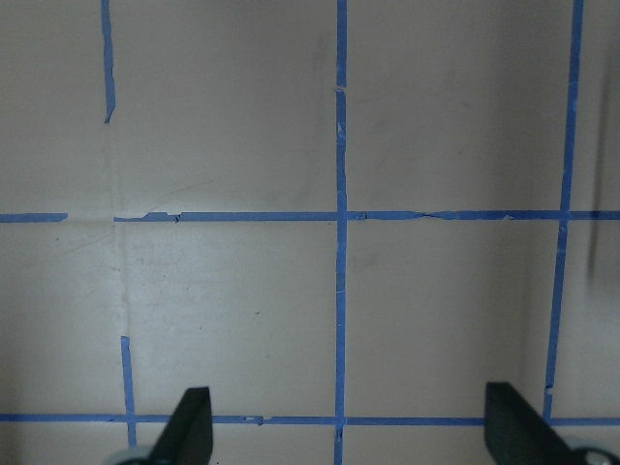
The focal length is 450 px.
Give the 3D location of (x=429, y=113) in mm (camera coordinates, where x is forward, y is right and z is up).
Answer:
(471, 123, 124)

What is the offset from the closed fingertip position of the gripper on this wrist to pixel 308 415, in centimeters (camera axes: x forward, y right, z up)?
(36.6, -1.6, -15.5)

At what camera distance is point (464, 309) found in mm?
502

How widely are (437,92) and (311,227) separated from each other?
193 mm

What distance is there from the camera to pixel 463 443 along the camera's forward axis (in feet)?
1.73

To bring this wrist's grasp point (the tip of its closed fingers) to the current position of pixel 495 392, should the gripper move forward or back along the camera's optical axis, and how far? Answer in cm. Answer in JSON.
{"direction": "back", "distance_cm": 2.3}

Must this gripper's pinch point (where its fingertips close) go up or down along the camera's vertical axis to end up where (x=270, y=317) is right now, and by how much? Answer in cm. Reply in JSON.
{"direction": "down", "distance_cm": 3.8}

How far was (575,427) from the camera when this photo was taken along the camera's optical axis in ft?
1.71

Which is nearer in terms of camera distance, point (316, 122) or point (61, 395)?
point (316, 122)

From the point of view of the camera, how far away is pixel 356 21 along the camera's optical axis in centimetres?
45.9

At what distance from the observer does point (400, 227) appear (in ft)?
1.61

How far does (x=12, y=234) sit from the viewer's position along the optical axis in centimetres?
50.2

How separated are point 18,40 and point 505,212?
1.794 feet

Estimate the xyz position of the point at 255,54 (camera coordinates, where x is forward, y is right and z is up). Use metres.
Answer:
(0.466, -0.059, 0.184)

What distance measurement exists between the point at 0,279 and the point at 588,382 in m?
0.68

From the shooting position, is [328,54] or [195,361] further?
[195,361]

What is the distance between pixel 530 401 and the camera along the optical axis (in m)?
0.52

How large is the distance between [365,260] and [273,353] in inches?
5.91

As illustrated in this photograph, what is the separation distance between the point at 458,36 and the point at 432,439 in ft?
1.47

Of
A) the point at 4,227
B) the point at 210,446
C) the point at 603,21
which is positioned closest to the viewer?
the point at 210,446

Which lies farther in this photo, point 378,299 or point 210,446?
point 378,299

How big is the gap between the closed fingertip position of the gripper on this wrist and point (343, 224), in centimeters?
33.8

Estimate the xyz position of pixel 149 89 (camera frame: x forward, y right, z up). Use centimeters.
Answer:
(47.4, -17.1, 15.1)

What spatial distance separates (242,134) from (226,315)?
20.2cm

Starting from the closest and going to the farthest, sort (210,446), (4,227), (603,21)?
(210,446) < (603,21) < (4,227)

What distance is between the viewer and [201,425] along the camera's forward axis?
133mm

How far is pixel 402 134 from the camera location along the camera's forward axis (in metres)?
0.47
